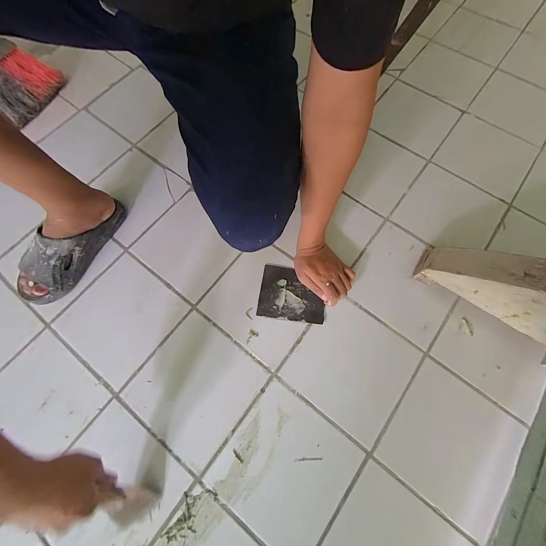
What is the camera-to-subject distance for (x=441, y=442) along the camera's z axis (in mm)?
436

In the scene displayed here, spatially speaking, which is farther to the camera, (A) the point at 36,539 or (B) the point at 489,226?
(B) the point at 489,226

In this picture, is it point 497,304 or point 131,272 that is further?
point 131,272

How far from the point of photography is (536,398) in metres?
0.409

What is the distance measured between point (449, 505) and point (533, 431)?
0.604 feet

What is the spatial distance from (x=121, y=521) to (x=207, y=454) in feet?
0.535

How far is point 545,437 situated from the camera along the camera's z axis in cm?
36.5

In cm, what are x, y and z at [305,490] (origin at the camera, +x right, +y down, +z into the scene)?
(5.6, 37.6, 41.4)

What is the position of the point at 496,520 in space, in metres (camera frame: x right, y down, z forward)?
(0.364, 0.404, 0.391)

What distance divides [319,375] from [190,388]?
0.893ft

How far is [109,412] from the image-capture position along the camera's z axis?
1.469ft

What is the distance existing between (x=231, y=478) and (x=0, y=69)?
3.449 feet

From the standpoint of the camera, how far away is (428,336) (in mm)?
487

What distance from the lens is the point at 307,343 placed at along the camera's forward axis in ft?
1.877

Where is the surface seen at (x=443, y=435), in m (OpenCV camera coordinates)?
(0.315, 0.299, 0.442)

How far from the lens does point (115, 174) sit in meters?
0.632

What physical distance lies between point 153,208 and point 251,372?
17.84 inches

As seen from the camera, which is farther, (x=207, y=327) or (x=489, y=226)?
(x=489, y=226)

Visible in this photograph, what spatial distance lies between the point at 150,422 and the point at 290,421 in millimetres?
260

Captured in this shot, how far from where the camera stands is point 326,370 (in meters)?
0.536

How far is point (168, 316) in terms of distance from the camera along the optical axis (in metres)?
0.506
